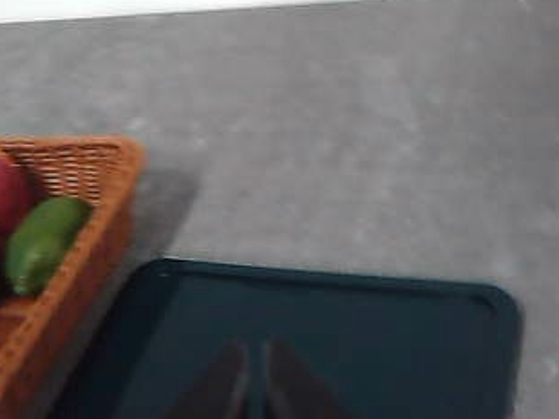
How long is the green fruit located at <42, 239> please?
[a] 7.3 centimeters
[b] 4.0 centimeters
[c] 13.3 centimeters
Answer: [a] 7.3 centimeters
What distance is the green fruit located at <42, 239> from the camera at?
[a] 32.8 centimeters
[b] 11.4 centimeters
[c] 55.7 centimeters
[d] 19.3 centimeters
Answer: [c] 55.7 centimeters
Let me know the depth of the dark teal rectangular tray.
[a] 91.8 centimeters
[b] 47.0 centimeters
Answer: [b] 47.0 centimeters
